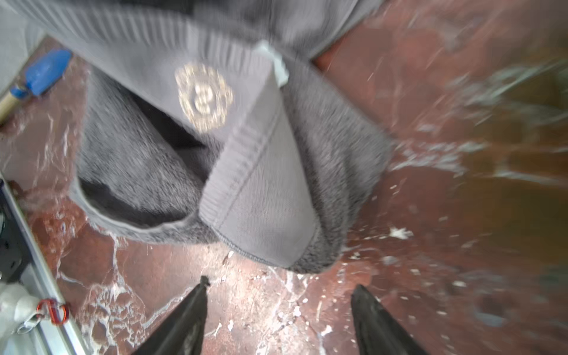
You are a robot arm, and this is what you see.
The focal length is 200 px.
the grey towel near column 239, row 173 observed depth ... 111 millimeters
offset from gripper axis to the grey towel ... 19 millimeters to the left / 40 millimeters up
